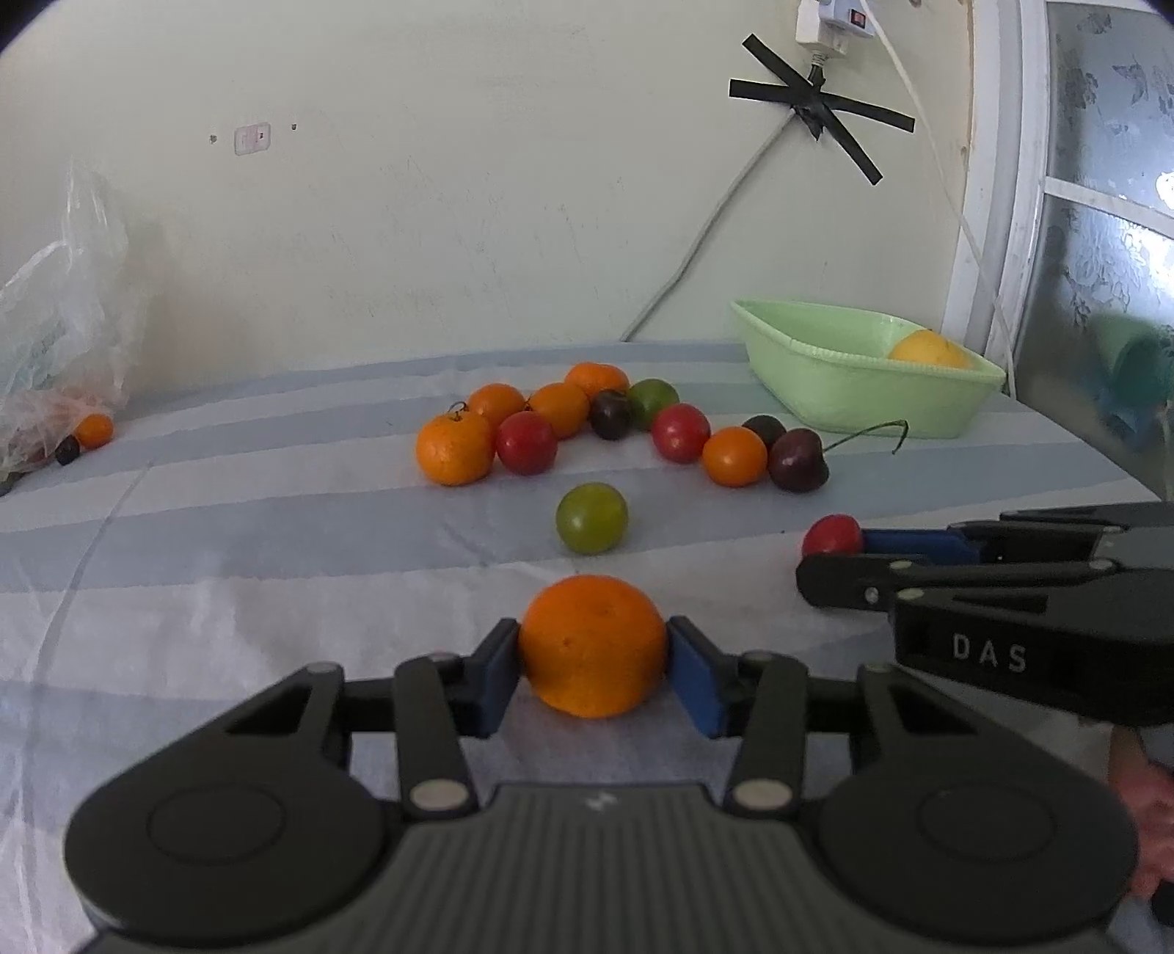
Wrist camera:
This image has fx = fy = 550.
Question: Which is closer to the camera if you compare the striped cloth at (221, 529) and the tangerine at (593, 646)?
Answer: tangerine

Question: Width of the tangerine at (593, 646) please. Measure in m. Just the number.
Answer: 0.038

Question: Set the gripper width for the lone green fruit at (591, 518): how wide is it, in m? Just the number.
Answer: 0.028

